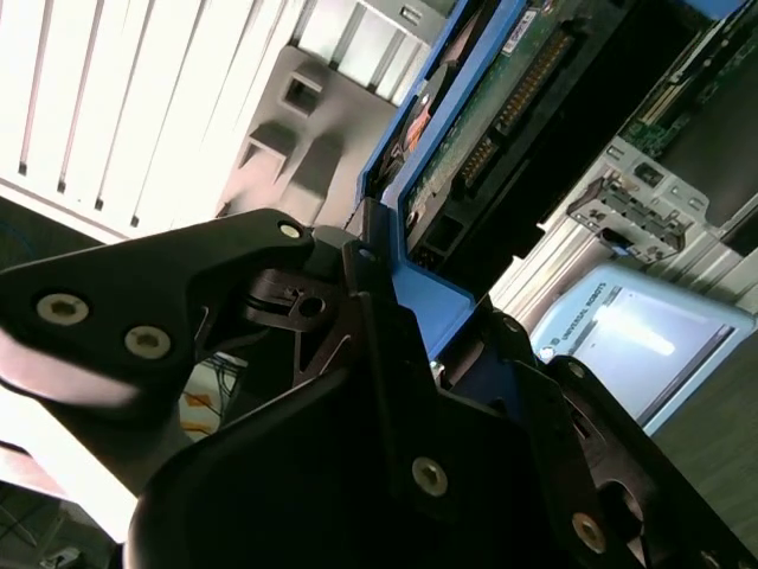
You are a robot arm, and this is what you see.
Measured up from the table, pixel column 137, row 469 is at 16.6 inches.
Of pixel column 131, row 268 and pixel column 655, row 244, pixel column 131, row 268 is higher.
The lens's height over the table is 18.1 inches.
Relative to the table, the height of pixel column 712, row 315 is 1.0 inches.
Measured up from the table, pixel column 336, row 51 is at 0.0 inches.
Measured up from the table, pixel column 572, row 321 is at 1.5 inches.
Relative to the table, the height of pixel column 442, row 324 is 13.9 inches.
